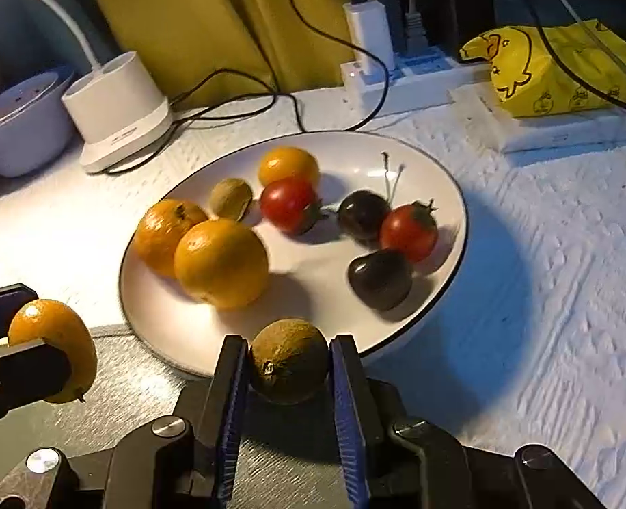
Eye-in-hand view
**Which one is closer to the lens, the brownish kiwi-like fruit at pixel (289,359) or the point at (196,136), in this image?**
brownish kiwi-like fruit at pixel (289,359)

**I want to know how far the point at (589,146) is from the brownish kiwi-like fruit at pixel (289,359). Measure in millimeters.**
258

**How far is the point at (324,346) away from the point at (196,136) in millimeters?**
305

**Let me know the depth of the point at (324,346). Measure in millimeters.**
116

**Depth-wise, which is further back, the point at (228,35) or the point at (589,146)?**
point at (228,35)

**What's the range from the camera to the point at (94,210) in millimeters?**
313

